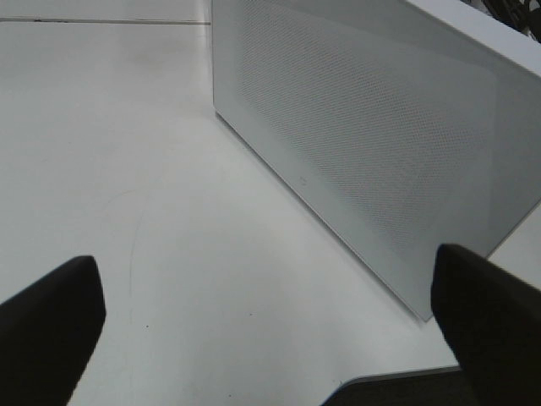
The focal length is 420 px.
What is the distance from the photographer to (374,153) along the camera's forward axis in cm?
32.7

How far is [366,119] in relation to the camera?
12.53 inches

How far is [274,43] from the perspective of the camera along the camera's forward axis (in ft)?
1.221

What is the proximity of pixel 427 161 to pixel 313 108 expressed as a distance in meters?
0.117

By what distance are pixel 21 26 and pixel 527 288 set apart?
749 millimetres

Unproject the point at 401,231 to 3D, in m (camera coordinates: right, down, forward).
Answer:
(0.109, 0.038, 0.342)

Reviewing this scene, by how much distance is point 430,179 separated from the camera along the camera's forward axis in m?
0.293

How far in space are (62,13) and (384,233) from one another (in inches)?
24.31

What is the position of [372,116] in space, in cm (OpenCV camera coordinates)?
(7.7, -5.1, 31.2)

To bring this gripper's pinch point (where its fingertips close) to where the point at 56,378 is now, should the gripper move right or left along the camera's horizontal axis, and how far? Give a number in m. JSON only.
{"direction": "left", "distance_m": 0.049}

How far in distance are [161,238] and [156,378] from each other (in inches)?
5.23

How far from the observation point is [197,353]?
0.351 metres

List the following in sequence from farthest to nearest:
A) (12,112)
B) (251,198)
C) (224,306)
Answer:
(12,112)
(251,198)
(224,306)

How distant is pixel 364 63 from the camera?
296mm

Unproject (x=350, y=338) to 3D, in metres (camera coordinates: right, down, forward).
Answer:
(0.072, 0.136, 0.371)

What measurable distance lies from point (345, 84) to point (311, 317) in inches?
8.16

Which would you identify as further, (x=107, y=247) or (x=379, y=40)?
(x=107, y=247)

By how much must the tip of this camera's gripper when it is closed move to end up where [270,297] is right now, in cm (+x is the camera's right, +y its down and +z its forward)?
(0.1, 7.3, 26.8)

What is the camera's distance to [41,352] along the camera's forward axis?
91 millimetres

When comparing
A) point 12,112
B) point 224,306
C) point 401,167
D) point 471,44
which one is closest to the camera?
point 471,44

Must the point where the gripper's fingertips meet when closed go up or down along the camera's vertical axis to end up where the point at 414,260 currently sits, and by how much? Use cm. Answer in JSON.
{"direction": "down", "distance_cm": 3.1}

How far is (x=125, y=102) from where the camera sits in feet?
1.801

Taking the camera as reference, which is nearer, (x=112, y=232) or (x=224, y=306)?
(x=224, y=306)

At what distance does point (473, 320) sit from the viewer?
10.2cm

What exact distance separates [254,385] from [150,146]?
294 mm

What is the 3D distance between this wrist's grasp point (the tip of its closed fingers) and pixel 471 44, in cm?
18.8

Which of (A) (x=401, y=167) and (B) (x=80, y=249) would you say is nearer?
(A) (x=401, y=167)
